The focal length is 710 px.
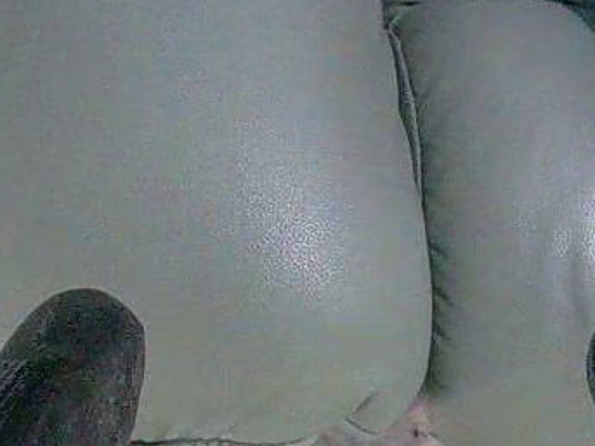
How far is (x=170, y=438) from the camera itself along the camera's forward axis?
24.0 centimetres

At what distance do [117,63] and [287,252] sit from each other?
8.4 centimetres

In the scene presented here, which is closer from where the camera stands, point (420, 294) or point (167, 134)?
point (167, 134)

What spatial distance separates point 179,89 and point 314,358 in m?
0.102

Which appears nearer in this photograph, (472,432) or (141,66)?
(141,66)

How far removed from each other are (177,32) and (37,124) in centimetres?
5.6

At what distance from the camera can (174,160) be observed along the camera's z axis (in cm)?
23.6

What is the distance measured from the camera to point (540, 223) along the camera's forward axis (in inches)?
11.86

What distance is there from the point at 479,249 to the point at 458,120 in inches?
2.40

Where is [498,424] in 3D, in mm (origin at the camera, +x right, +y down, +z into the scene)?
(93, 93, 314)

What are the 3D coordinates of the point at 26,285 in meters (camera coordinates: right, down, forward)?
(-0.089, 0.021, 0.234)

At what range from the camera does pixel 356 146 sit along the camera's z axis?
0.272 m

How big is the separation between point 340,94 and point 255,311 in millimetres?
92

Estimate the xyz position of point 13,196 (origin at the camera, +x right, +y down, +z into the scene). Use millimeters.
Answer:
(-94, -8, 238)

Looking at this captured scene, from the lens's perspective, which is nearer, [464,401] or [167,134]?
[167,134]

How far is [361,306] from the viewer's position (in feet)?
0.838

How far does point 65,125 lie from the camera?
0.782ft

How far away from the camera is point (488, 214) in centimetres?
30.9

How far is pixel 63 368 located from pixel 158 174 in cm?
16.0

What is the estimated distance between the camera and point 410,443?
2.448ft

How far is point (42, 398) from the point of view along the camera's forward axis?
73 millimetres
